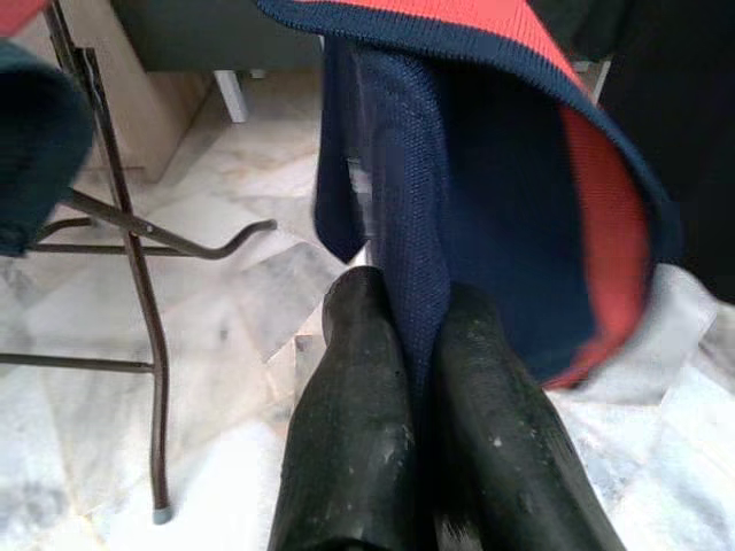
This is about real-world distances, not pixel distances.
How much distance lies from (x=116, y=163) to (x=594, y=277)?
25.27 inches

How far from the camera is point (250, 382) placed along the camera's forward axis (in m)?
0.845

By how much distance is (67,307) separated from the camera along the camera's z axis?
3.161ft

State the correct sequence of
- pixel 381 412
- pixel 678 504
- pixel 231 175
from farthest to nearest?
1. pixel 231 175
2. pixel 678 504
3. pixel 381 412

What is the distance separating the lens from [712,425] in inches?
29.73

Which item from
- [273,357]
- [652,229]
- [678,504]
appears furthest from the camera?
[273,357]

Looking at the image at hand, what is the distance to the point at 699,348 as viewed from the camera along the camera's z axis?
840mm

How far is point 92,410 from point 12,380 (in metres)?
0.190

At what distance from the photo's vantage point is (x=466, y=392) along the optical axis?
0.060m

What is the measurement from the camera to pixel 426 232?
0.070 meters

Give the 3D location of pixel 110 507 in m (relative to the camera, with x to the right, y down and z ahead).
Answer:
(-0.410, 0.365, 0.731)

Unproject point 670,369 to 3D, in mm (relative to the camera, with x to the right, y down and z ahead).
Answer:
(526, 164, 818)

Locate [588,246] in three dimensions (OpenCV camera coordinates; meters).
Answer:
(0.048, -0.007, 0.104)

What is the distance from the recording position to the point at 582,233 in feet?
0.337

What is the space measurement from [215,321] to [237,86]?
675mm

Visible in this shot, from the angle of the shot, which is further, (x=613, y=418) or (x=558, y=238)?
(x=613, y=418)

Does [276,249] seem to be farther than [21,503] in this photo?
Yes

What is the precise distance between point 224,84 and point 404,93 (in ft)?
4.280

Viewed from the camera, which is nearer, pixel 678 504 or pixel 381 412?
pixel 381 412

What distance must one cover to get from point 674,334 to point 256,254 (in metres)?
0.843

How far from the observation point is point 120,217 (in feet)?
1.944

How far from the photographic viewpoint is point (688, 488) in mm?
700
